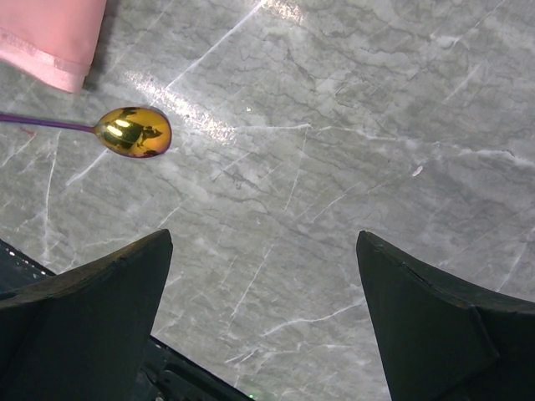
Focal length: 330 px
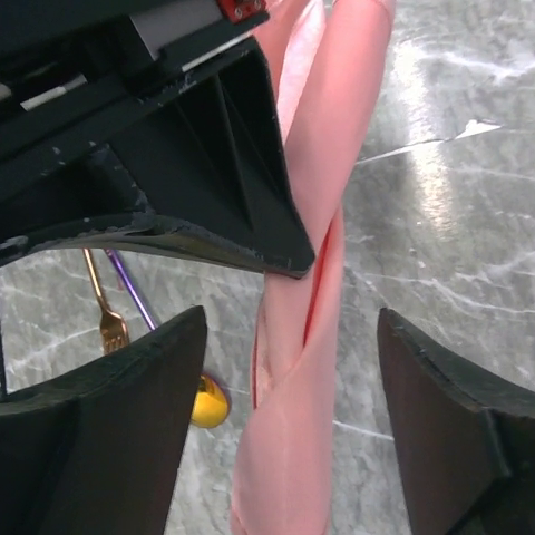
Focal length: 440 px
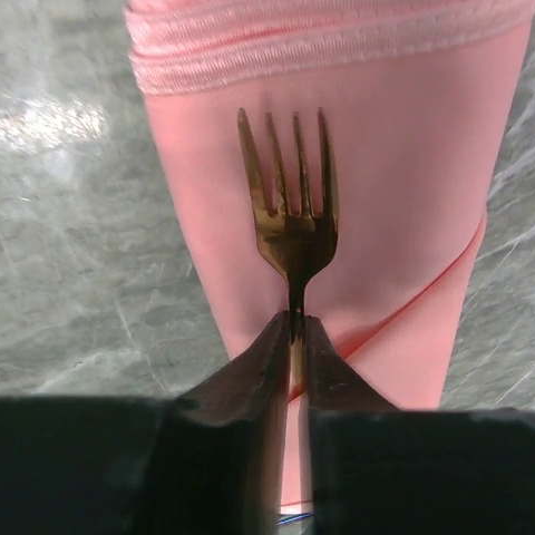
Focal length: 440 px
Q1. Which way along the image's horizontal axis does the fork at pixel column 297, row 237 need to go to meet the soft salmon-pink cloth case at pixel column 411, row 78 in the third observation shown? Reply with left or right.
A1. Right

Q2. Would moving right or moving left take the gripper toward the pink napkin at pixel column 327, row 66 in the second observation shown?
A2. Right

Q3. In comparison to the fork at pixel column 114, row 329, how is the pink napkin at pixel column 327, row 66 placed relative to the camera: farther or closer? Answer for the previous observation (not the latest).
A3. Closer

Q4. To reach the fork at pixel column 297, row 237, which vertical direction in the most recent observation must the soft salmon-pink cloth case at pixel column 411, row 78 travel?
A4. Down

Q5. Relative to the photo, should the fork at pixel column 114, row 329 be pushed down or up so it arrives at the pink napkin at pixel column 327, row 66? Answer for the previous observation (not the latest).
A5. Up

